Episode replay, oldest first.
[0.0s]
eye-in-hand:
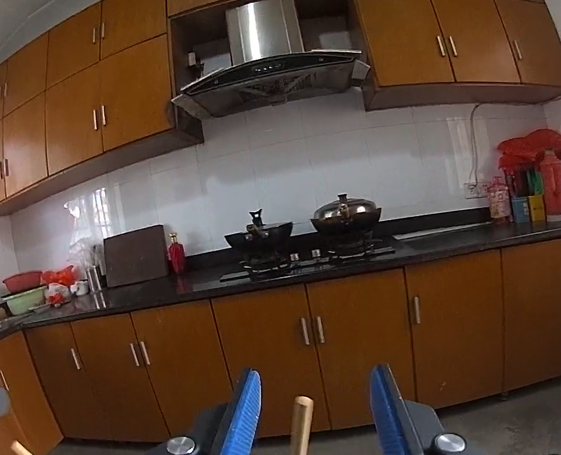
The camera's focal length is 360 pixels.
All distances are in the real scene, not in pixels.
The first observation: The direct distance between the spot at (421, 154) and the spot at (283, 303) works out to four feet.
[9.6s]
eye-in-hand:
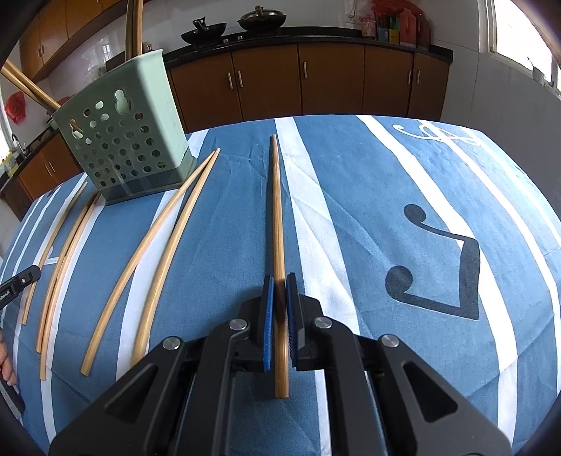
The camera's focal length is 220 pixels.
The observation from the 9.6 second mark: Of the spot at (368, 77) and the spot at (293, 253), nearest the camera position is the spot at (293, 253).
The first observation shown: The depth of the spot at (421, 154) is six feet.
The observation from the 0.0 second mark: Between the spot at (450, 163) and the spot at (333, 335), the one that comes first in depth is the spot at (333, 335).
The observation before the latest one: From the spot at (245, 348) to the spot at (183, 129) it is three feet.
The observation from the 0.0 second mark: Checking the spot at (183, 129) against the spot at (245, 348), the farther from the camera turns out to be the spot at (183, 129).
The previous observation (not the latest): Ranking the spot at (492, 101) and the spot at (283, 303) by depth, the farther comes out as the spot at (492, 101).
